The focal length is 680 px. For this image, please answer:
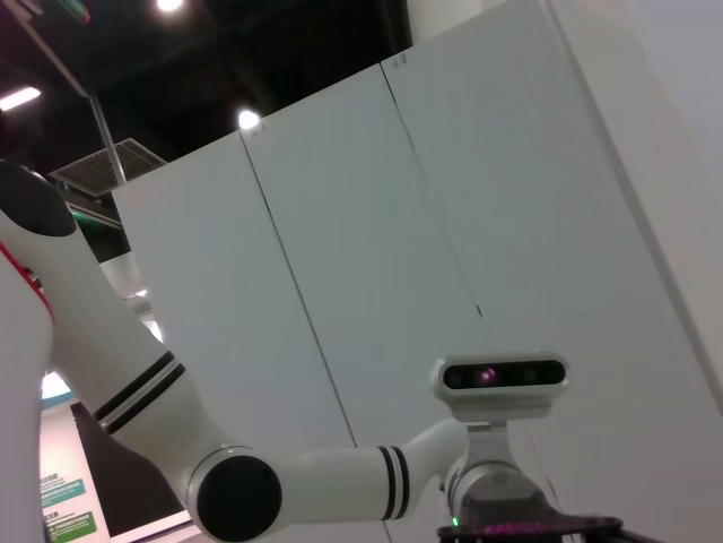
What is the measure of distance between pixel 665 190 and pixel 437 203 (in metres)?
0.47

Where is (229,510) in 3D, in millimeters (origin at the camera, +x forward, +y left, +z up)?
(435, 88, -149)

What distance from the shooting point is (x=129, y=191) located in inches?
65.43

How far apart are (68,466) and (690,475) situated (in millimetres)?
4082

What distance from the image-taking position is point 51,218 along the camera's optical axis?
0.45m

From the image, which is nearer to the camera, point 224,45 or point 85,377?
point 85,377

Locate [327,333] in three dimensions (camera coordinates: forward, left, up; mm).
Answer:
(1533, 95, -132)

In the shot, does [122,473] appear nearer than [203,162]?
No

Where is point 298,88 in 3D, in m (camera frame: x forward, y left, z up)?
(4.671, 0.480, 1.263)

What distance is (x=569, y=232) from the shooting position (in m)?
1.43

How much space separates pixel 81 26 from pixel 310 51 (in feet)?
4.56

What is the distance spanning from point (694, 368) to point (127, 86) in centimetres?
364.5

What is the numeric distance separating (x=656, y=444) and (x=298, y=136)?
1.00 meters

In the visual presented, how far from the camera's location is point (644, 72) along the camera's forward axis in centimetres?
110.0

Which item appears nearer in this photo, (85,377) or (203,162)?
(85,377)

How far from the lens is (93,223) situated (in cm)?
477.5

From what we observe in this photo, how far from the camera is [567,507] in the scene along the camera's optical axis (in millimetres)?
1396

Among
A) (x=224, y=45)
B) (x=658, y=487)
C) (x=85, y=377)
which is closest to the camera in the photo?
(x=85, y=377)

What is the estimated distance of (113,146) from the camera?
389.0cm

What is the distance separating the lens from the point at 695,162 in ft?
3.40

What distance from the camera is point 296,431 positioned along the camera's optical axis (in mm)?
1538

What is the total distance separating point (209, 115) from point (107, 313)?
4399mm

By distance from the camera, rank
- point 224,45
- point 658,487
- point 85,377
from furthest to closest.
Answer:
point 224,45 > point 658,487 > point 85,377
